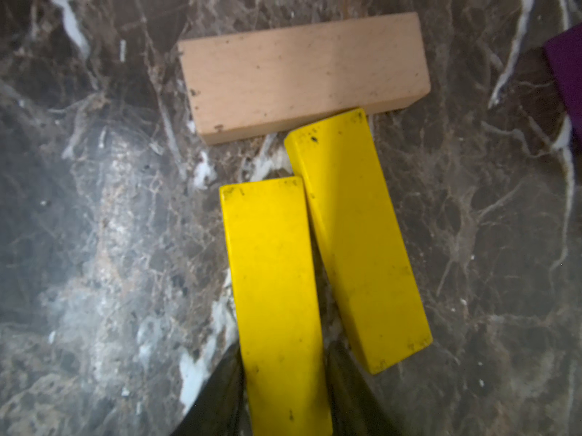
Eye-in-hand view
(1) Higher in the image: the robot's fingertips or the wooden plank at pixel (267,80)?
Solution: the wooden plank at pixel (267,80)
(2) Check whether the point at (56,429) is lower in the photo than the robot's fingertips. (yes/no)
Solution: yes
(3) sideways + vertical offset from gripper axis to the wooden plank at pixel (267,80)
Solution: left by 0.3 in / up by 3.5 in
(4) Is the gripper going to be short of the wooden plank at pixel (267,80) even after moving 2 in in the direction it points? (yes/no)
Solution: no
